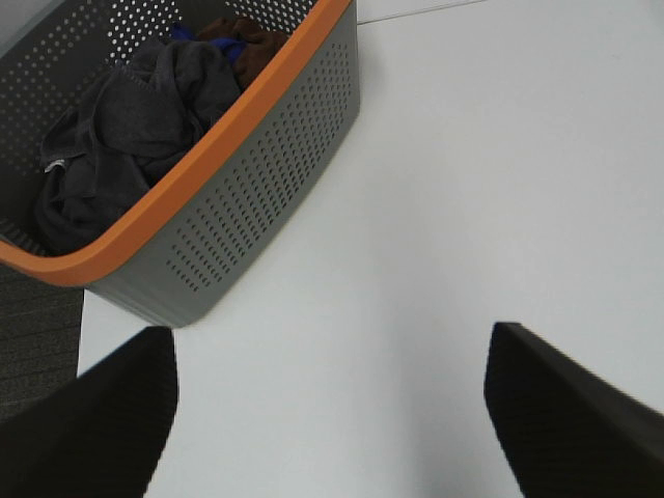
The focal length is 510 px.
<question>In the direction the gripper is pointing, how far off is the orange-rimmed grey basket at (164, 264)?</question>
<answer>Approximately 24.4 centimetres</answer>
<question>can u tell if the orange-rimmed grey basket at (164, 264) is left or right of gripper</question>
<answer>Left</answer>
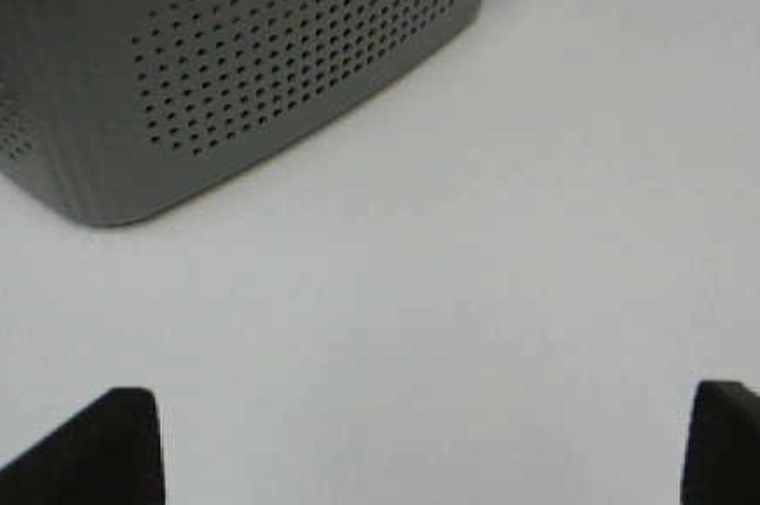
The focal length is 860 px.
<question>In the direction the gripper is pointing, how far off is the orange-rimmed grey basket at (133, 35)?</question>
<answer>Approximately 28.3 centimetres</answer>
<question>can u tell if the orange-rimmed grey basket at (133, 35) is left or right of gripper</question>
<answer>Left</answer>
